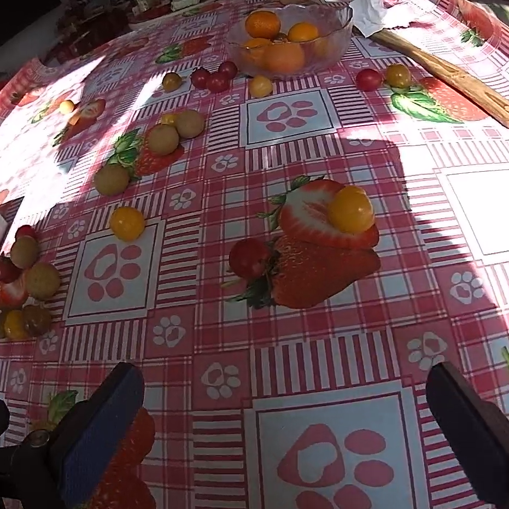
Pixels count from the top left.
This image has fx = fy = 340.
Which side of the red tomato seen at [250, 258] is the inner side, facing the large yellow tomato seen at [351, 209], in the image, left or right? Right
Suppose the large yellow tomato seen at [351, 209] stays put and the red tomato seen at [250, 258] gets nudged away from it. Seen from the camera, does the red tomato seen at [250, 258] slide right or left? Left
